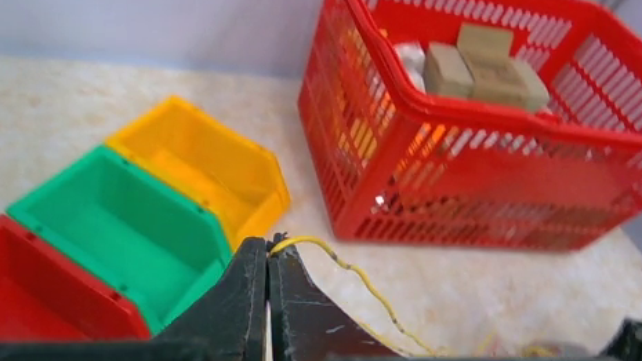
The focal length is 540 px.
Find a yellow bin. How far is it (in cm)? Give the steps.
Location: (187, 149)
Edge pixels: (146, 113), (275, 219)
Span in the image = √((275 - 146)² + (219 - 113)²) = 167 px
Real span ≈ 18.1 cm
Depth = focal length × real span / span in the image = 540 × 18.1 / 167 = 58.5 cm
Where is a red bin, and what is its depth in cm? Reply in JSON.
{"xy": [417, 167], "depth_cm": 53.4}
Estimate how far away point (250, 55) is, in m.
0.824
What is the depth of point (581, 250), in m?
0.735
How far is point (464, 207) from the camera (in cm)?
60.7
